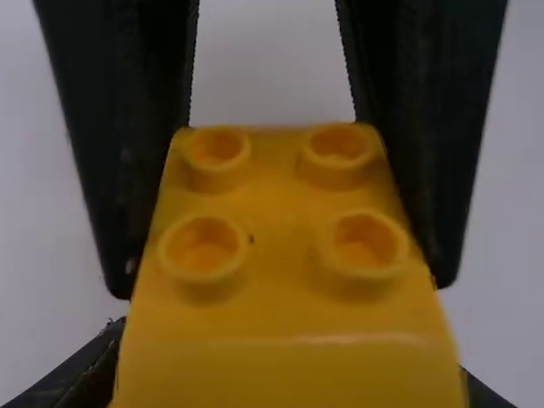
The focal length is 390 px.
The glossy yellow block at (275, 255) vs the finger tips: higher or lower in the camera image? higher
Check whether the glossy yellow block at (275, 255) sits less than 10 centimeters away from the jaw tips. yep
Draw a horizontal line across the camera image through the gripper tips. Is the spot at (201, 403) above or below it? below
